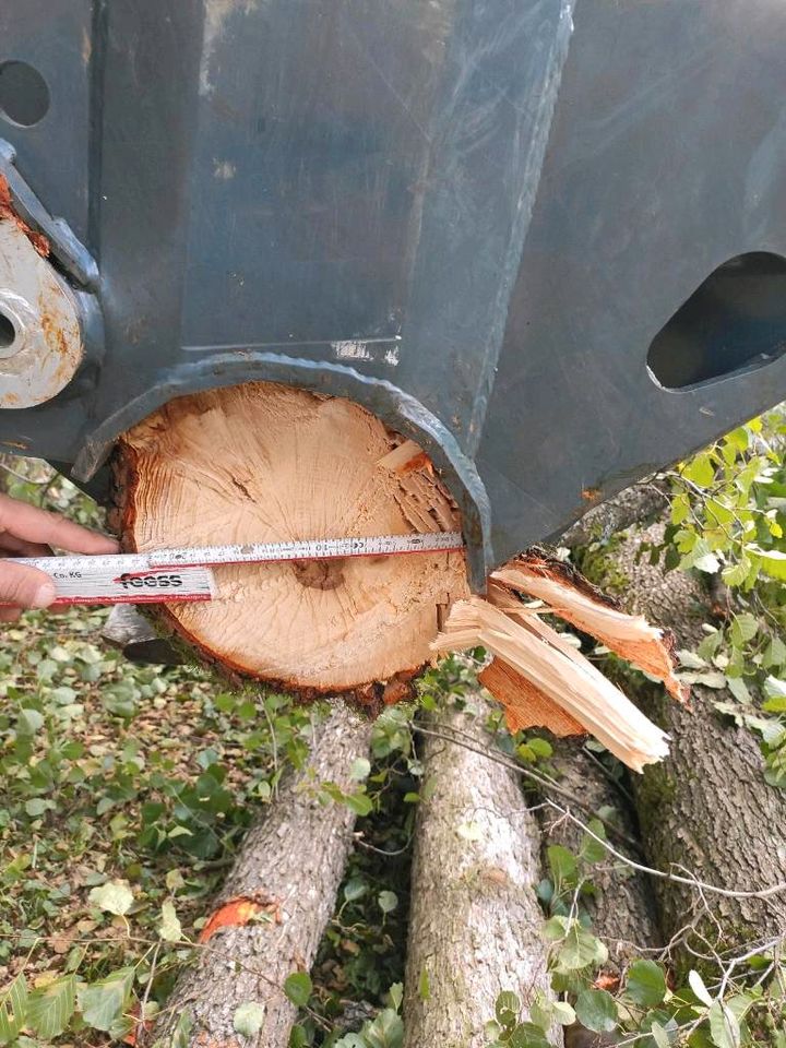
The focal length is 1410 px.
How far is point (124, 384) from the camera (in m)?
0.930
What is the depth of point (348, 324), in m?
0.910
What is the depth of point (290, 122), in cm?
88.1
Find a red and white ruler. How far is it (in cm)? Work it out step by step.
Location: (204, 558)
Endpoints: (18, 561), (460, 538)
Size in the image = √((460 - 18)² + (561 - 538)²) = 443 px
Physical size ≈ 32.0 cm
Distance from the camera = focal length × physical size / size in the image = 1410 × 32.0 / 443 = 101.9 cm
